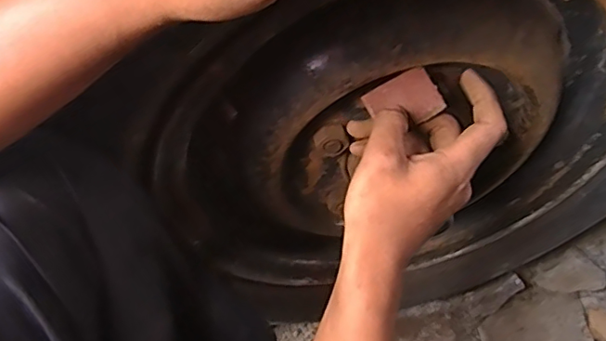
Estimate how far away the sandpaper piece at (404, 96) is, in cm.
38.7
